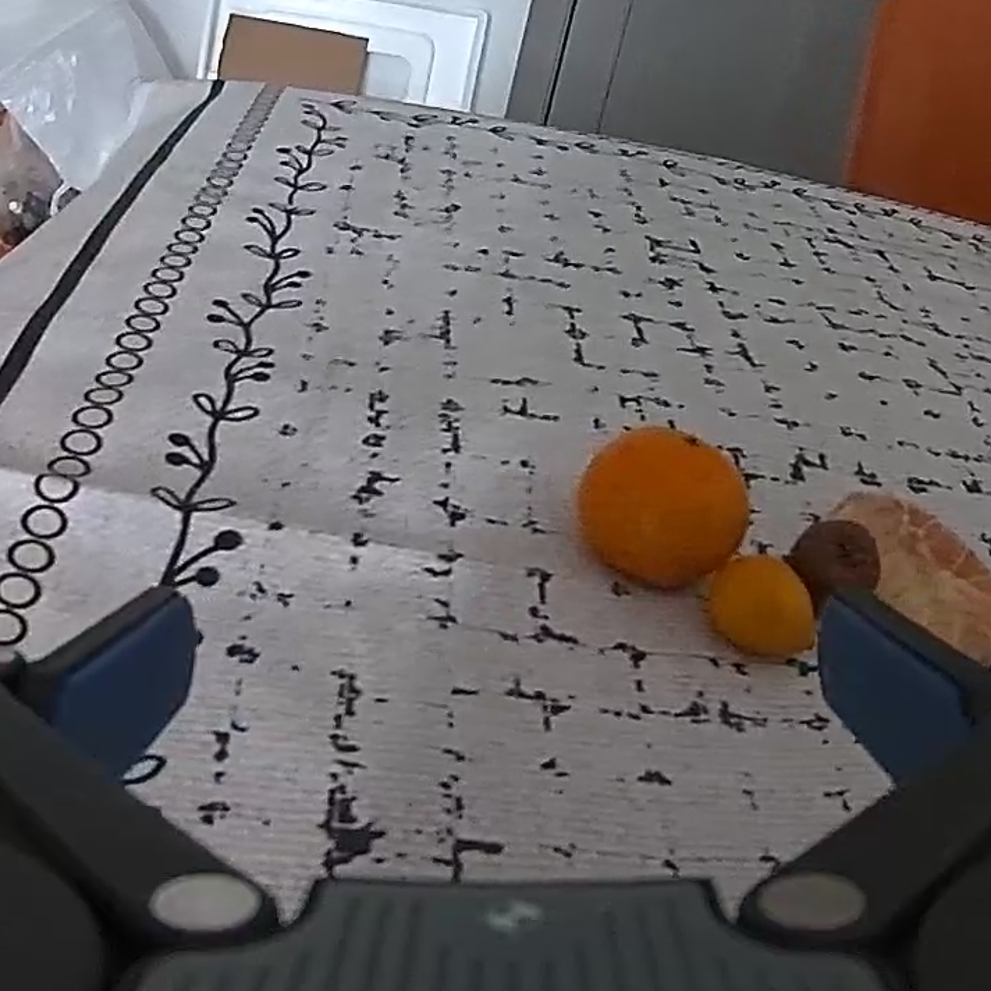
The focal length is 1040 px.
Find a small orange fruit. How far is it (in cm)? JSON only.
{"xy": [756, 603], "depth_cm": 24.1}
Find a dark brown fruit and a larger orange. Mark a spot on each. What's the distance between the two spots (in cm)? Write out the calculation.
Dark brown fruit: at (834, 553), depth ≈ 26.0 cm
Larger orange: at (663, 508), depth ≈ 25.1 cm
Offset in the image plane ≈ 5.0 cm
Depth offset = 26.0 - 25.1 = 0.9 cm
Total distance = √(offset in the image plane² + depth offset²) = √(5.0² + 0.9²) = 5.1 cm
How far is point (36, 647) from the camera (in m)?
0.197
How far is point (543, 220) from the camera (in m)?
0.449
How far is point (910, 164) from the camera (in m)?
0.777
